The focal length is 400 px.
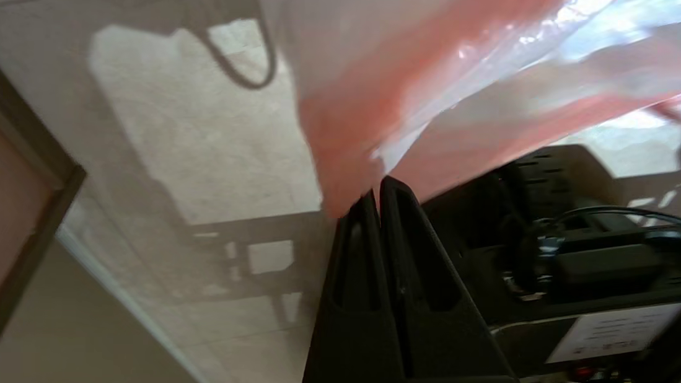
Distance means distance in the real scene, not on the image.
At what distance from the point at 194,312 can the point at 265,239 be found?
0.653 ft

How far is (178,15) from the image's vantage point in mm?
366

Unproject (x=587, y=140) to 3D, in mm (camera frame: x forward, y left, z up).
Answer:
(527, -322, 66)

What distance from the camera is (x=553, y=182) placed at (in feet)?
1.393

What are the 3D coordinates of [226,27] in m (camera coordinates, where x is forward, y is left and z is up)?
(0.377, 0.105, 0.150)

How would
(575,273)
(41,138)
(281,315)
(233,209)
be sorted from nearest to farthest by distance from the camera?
(575,273) → (41,138) → (233,209) → (281,315)

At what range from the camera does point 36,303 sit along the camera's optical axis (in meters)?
0.441

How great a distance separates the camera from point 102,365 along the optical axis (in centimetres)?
52.8

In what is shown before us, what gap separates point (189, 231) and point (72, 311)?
0.170m

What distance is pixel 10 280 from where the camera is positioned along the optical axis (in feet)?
1.198

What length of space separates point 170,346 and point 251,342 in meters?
0.137

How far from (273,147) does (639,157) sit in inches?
19.43

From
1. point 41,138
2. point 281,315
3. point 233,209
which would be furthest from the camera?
point 281,315

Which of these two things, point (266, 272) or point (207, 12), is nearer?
point (207, 12)

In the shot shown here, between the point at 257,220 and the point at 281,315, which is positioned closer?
the point at 257,220

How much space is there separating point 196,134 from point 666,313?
0.480 meters

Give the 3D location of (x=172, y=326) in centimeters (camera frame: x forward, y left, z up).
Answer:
(65.7, 27.7, -22.2)

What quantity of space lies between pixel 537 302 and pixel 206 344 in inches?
22.56

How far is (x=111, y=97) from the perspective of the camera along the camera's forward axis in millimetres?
406

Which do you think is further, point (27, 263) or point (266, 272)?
point (266, 272)

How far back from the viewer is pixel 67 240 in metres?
0.513

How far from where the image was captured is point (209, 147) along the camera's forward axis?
457 mm

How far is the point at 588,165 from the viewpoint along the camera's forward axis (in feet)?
1.798
